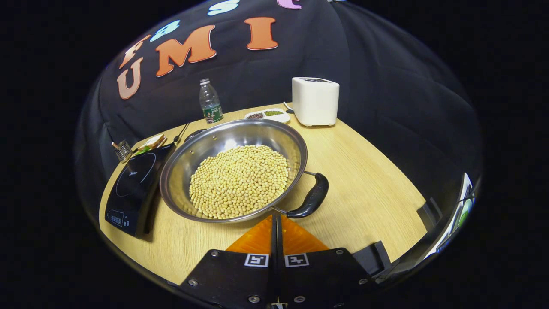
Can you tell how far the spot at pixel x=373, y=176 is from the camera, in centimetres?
23.0 cm
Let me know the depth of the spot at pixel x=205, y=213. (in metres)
0.183 m
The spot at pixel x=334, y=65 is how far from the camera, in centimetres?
57.4 cm
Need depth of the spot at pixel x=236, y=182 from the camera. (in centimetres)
23.7 cm
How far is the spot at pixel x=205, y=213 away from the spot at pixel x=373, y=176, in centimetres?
32.7 cm
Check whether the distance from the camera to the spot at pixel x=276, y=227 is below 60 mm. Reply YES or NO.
NO
